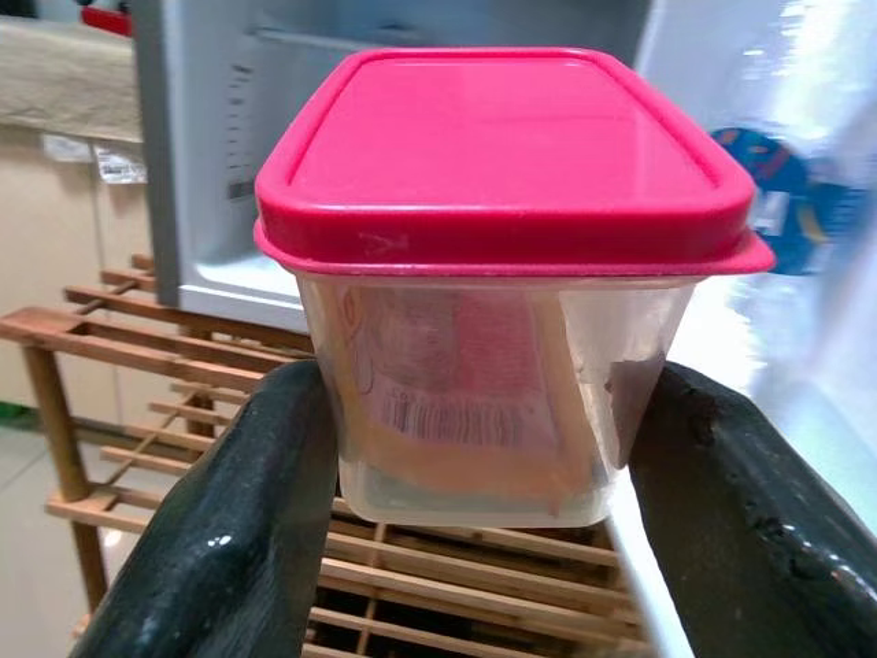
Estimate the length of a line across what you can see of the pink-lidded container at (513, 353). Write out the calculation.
Real span ≈ 10.0 cm
Edge pixels: (513, 50), (513, 527)
Apparent span = 527 − 50 = 477 px
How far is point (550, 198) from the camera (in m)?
0.065
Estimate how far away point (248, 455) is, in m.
0.065
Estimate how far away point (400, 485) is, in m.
0.104
